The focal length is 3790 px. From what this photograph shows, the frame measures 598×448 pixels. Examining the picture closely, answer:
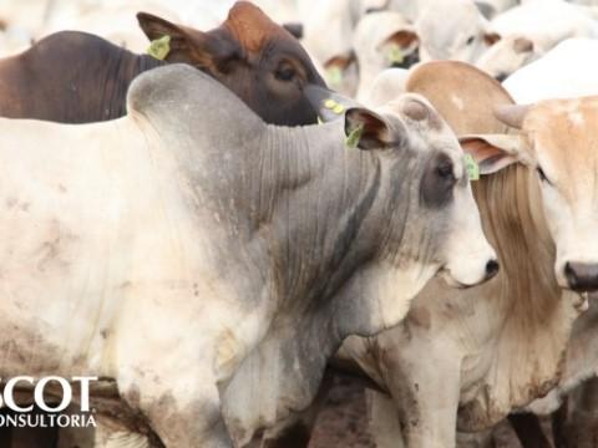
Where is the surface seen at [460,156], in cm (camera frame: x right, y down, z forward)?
(48, -20, 1129)

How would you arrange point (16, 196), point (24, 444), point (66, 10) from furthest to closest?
point (66, 10)
point (24, 444)
point (16, 196)

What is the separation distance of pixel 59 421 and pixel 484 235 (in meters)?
1.51

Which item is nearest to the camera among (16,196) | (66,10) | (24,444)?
(16,196)

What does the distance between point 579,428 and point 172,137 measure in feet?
13.5

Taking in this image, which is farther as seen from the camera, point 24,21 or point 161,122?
point 24,21

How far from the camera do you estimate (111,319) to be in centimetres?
1029

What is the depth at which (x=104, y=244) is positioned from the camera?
10.2m

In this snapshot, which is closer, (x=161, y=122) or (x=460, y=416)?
(x=161, y=122)

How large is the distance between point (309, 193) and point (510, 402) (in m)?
1.98

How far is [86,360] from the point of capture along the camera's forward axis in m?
10.3

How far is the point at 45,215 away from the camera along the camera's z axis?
33.3 feet

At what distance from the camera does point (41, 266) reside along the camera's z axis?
33.2 ft

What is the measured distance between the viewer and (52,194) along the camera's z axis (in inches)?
403

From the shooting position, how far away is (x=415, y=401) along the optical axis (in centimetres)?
1242

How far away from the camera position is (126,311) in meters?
10.3

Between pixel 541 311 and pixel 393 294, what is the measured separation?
59.7 inches

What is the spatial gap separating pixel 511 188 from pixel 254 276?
2279mm

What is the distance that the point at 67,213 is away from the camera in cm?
1020

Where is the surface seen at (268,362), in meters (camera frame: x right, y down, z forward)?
(-0.09, 0.41, 11.11)

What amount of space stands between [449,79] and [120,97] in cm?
152

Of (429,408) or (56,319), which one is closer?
(56,319)

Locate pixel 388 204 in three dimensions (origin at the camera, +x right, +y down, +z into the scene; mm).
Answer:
(263, -57, 11178)
